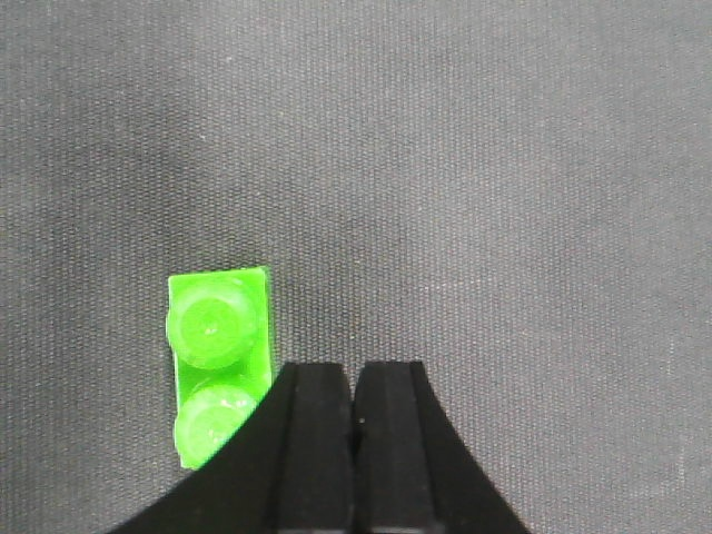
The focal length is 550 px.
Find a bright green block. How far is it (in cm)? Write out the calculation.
Pixel: (218, 310)
Edge pixels: (175, 369), (271, 365)
Span in pixels = √((271 − 175)² + (369 − 365)²) = 96 px
Real span ≈ 3.1 cm
Depth = focal length × real span / span in pixels = 550 × 3.1 / 96 = 17.8 cm
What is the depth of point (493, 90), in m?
0.227
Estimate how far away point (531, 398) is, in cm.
22.8
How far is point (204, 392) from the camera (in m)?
0.165
